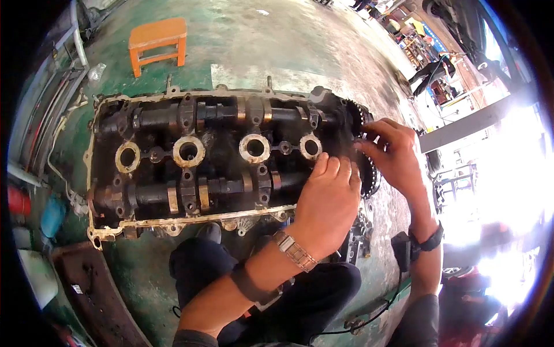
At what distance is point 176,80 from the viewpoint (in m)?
0.684

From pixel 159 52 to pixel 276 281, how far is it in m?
1.080

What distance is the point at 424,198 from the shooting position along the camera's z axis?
189 millimetres

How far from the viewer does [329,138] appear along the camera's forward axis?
28.3 centimetres

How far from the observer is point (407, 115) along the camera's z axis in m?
1.846

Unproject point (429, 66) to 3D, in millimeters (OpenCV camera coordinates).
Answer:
(2562, -1868, 1664)

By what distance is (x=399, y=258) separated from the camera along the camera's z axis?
0.710ft

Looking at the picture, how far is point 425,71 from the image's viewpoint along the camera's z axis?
185.7 cm

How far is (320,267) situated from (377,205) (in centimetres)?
96.1

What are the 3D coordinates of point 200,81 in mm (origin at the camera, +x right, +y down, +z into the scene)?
(-401, -495, 760)

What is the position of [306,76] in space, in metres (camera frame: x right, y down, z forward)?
(0.204, -0.714, 1.097)

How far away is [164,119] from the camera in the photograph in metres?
0.178

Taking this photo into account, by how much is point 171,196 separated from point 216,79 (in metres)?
0.844

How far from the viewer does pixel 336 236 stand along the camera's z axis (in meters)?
0.193

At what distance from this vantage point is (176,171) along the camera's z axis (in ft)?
0.661
